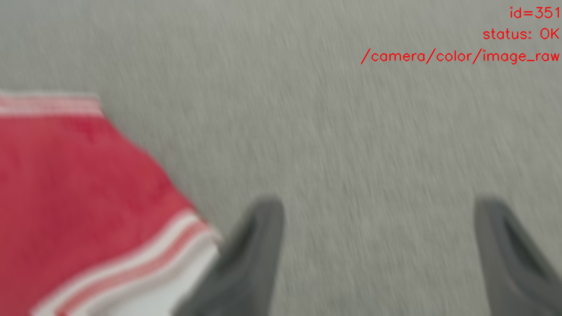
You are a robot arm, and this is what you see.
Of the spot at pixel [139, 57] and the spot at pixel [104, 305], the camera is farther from the spot at pixel [139, 57].
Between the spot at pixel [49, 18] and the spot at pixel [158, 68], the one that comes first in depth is the spot at pixel [158, 68].
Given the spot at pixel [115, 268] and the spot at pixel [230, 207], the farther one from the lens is the spot at pixel [230, 207].
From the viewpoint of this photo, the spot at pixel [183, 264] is 16.5 cm away.
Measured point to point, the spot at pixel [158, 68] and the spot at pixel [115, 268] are 12.9 cm apart.
